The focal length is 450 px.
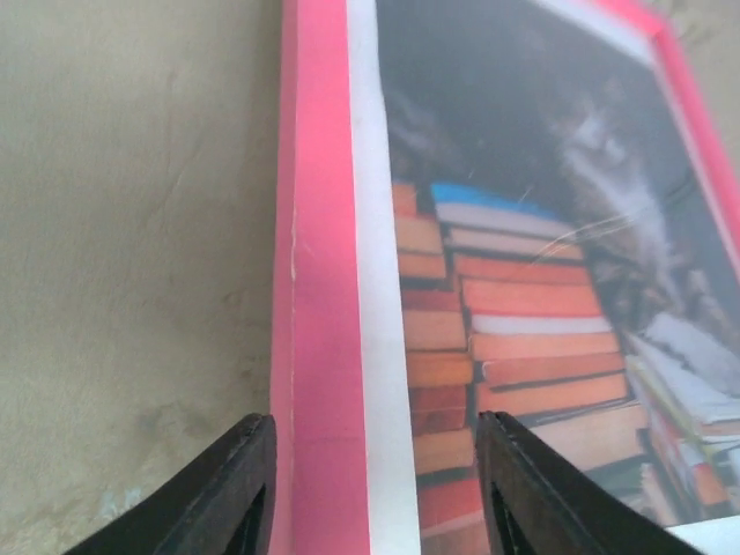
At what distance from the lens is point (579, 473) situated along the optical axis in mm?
65

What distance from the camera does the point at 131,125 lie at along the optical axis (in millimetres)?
203

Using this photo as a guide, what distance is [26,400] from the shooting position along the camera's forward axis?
0.168 m

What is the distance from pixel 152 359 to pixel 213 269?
0.150 feet

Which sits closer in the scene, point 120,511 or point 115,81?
point 120,511

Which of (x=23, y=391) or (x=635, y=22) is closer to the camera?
(x=23, y=391)

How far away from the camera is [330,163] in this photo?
0.156 metres

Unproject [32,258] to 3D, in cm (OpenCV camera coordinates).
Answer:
(-13.5, -0.8, 17.8)

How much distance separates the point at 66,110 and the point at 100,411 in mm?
129

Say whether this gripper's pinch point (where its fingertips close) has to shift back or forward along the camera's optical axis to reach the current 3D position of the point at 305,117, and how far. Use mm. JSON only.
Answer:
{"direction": "forward", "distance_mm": 62}

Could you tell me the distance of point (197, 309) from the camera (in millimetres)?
199

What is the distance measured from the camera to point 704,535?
180 mm

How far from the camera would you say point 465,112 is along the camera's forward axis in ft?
0.775

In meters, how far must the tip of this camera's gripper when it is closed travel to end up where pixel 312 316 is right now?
0.048

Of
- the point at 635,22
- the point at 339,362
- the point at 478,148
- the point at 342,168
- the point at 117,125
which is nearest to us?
the point at 339,362

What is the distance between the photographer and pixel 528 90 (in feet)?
0.887

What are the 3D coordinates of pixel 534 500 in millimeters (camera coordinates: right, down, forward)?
(23, 31, 63)

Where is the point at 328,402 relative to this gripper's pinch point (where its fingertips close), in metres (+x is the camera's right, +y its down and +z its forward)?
(-0.013, 0.001, 0.031)

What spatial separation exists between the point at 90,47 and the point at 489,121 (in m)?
0.197

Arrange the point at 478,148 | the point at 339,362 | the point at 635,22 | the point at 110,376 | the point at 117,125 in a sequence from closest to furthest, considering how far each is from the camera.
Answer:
1. the point at 339,362
2. the point at 110,376
3. the point at 117,125
4. the point at 478,148
5. the point at 635,22

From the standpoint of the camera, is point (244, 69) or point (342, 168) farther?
point (244, 69)

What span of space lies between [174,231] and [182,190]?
0.020 m

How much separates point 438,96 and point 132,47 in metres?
0.149

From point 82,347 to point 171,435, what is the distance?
50 millimetres

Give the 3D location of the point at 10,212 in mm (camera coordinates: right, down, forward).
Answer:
(-144, -27, 178)

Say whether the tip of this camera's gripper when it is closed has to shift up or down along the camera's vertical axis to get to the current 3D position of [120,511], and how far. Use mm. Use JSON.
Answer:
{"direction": "down", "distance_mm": 56}

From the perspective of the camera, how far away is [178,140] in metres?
0.211
